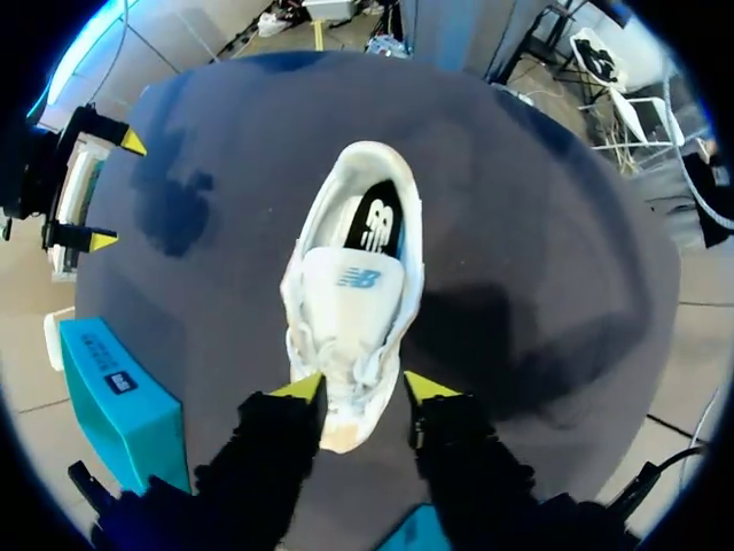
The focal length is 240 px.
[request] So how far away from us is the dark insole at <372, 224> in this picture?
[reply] 214mm
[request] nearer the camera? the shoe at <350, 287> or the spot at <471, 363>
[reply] the shoe at <350, 287>
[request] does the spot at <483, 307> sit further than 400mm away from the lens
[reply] nope
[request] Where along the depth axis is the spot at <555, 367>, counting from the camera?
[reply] 235mm
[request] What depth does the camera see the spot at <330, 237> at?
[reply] 199mm
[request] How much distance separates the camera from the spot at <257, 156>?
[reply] 274mm
